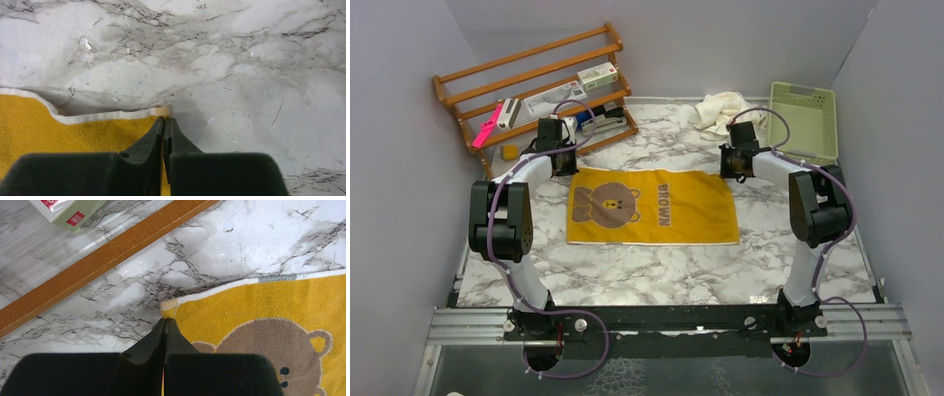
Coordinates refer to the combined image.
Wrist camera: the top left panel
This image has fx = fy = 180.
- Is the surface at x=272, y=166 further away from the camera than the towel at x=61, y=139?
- no
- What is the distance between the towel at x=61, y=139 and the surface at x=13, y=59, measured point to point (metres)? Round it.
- approx. 0.08 metres
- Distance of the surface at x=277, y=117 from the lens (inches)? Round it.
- approx. 6 inches
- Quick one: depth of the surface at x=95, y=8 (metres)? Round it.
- approx. 0.14 metres
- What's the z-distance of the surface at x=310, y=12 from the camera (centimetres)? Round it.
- approx. 12 centimetres
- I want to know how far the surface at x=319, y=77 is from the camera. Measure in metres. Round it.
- approx. 0.13 metres
